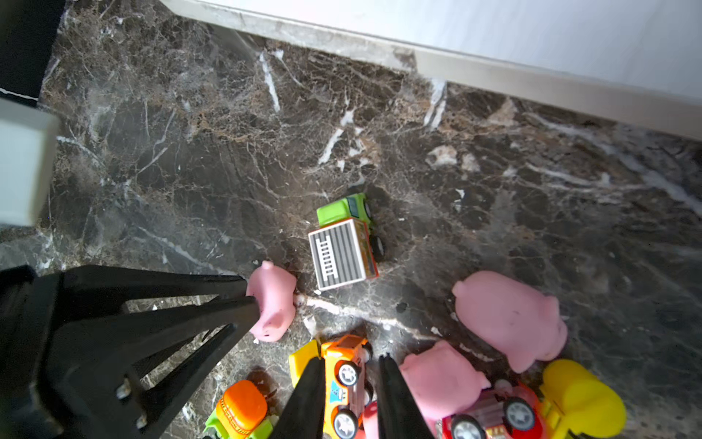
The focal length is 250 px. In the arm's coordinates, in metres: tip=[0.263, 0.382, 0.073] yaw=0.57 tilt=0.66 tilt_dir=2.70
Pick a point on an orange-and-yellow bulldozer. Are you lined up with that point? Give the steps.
Orange-and-yellow bulldozer: at (343, 360)
Spot straight below the gripper: (386, 323)
Offset right in the image: about -0.017 m
Offset up in the image: about -0.013 m
Image right, in the arm's axes = (cos(yaw), sin(yaw)) = (cos(0.57), sin(0.57)) = (0.842, 0.540)
Image up, in the arm's axes = (-sin(yaw), cos(yaw)) = (-0.540, 0.842)
Move = offset right * image right + offset up * image up = -0.017 * (0.842, 0.540) + (-0.013) * (-0.540, 0.842) = (-0.007, -0.020) m
Goal = tip + move = (0.263, 0.382) + (-0.007, -0.020) = (0.256, 0.362) m
Distance to move = sqrt((-0.007)^2 + (-0.020)^2) = 0.021 m
Lined up (within 0.02 m)? 0.021 >= 0.02, so no
